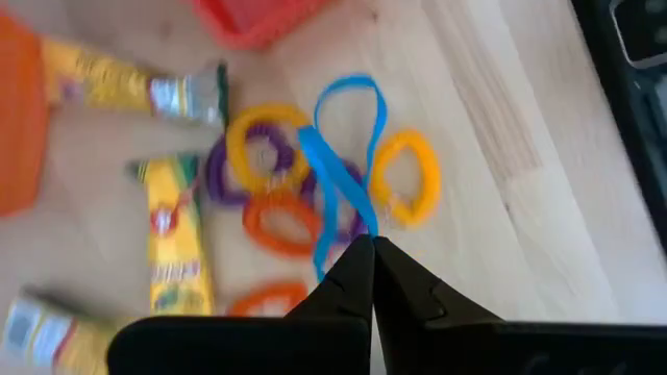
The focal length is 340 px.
Can you tell how far pixel (180, 290) is from the camera?
Options: 27.8 centimetres | 19.8 centimetres | 39.2 centimetres | 14.0 centimetres

19.8 centimetres

How far is pixel (461, 228) from me, looking through this camera?
Options: 24.6 centimetres | 5.1 centimetres | 54.1 centimetres | 11.2 centimetres

24.6 centimetres

Estimate the real-world distance between pixel (461, 228) and pixel (354, 230).
Options: 8.1 centimetres | 4.6 centimetres | 2.6 centimetres | 1.5 centimetres

8.1 centimetres

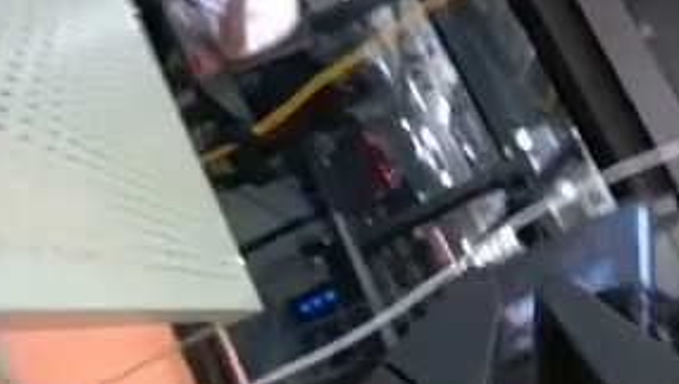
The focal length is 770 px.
Can you tell how far pixel (508, 56) is from the camera?
Options: 351.7 centimetres | 616.7 centimetres | 200.5 centimetres | 114.4 centimetres

351.7 centimetres

How far is pixel (346, 127) from me, looking through this camera?
Options: 243.1 centimetres | 356.2 centimetres

356.2 centimetres

Estimate the real-world distance between pixel (201, 201) and pixel (153, 349).
Options: 94.8 centimetres | 36.9 centimetres | 59.1 centimetres

36.9 centimetres

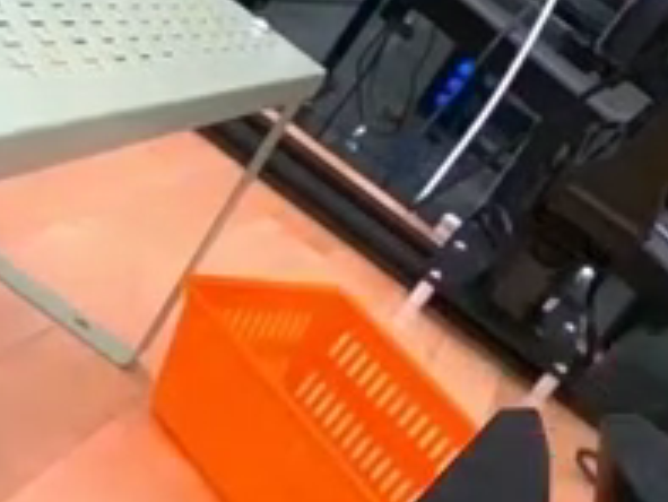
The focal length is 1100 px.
Can you tell how far pixel (289, 290) is from the camera?
Options: 6.5 centimetres | 25.8 centimetres | 51.3 centimetres | 13.0 centimetres

51.3 centimetres

How far is pixel (567, 11) from me, looking through this camera?
Options: 222.0 centimetres | 135.2 centimetres

135.2 centimetres

Estimate the real-world distance between pixel (530, 96) and pixel (666, 157).
Options: 76.6 centimetres | 108.9 centimetres

76.6 centimetres

